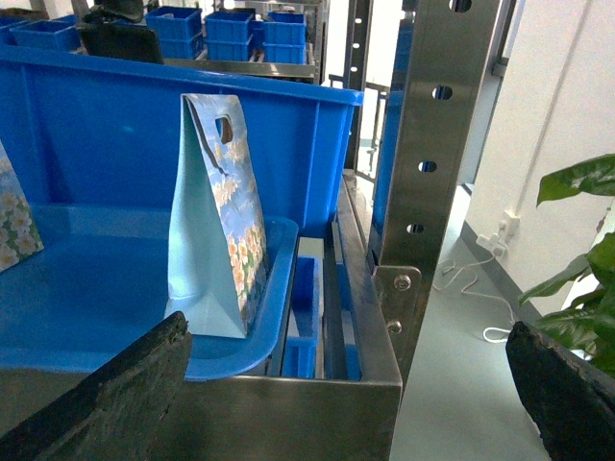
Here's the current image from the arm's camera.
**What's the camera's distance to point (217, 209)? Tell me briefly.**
Measured from the camera, point (217, 209) is 225 mm away.

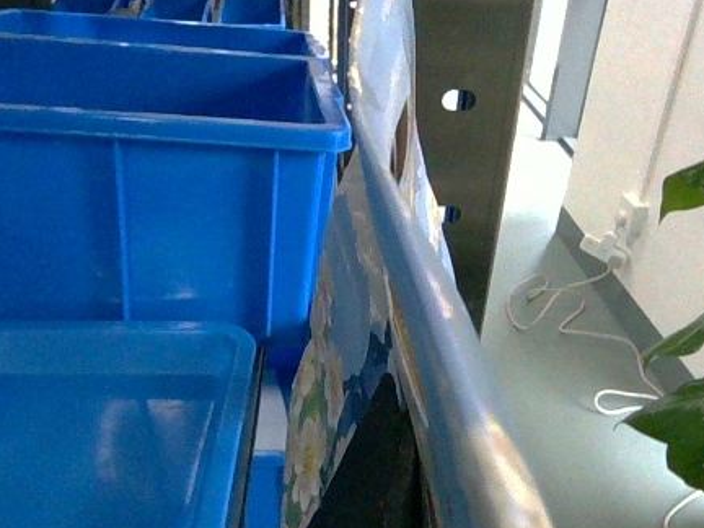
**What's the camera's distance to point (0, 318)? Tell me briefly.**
Measured from the camera, point (0, 318) is 448 mm away.

